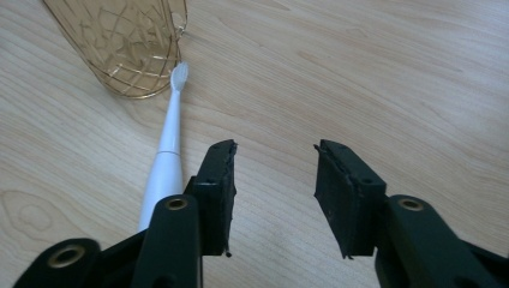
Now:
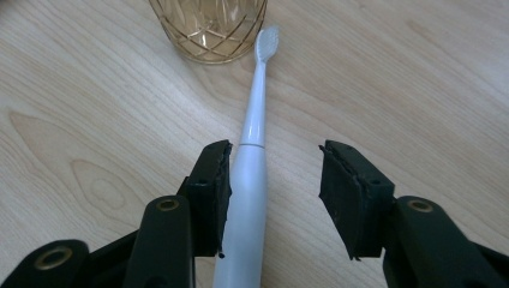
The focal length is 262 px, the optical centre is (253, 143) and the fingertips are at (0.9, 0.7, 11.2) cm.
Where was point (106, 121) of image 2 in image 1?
[40, 154]
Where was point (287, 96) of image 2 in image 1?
[203, 116]
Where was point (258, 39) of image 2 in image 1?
[173, 73]
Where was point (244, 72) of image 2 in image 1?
[166, 102]
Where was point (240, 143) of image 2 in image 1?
[157, 152]
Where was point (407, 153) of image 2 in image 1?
[309, 148]
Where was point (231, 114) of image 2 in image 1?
[154, 135]
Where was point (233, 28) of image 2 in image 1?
[147, 64]
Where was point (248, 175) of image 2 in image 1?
[163, 178]
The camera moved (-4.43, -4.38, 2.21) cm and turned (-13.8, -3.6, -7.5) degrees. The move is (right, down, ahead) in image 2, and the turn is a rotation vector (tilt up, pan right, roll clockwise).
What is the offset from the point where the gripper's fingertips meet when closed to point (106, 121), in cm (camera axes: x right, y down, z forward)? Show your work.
Same point in image 1: (40, 154)
Lens distortion: small
With the camera's turn undone = (40, 154) rotated by (13.8, 3.6, 7.5) degrees = (64, 65)
Shift in y = 65 − 121 = -56 px
Pixels from centre = 65 − 143 = -78 px
Depth = (focal length × move down − pixels from centre × move ahead) ÷ shift = (262 × (-4.38) − (-78) × 2.21) ÷ (-56) = (-1147.56 − (-172.38)) ÷ (-56) = -975.18 ÷ (-56) = 17.4 cm
Right of the camera ≈ -9.9 cm
Down from the camera ≈ -1.5 cm
Offset = (right, down, depth) − fingertips = (-9.9, -1.5, 17.4) − (0.9, 0.7, 11.2) = (-10.8, -2.2, 6.2) cm
If I closed now, would that point be between the fingertips? no
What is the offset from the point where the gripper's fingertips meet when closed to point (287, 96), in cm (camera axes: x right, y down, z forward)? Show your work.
Same point in image 1: (203, 116)
Lens distortion: small
With the camera's turn undone = (203, 116) rotated by (13.8, 3.6, 7.5) degrees = (226, 44)
Shift in x = 226 − 287 = -61 px
Pixels from centre = 226 − 253 = -27 px
Depth = (focal length × move right − pixels from centre × move ahead) ÷ shift = (262 × (-4.43) − (-27) × 2.21) ÷ (-61) = (-1160.66 − (-59.67)) ÷ (-61) = -1100.99 ÷ (-61) = 18.0 cm
Right of the camera = (x − centre x) × depth ÷ focal length = (287 − 253) × 18.0 ÷ 262 = 2.3 cm
Down from the camera = (y − centre y) × depth ÷ focal length = (96 − 143) × 18.0 ÷ 262 = -3.2 cm
Offset = (right, down, depth) − fingertips = (2.3, -3.2, 18.0) − (0.9, 0.7, 11.2) = (1.4, -3.9, 6.8) cm
If I closed now, would that point be between the fingertips? no
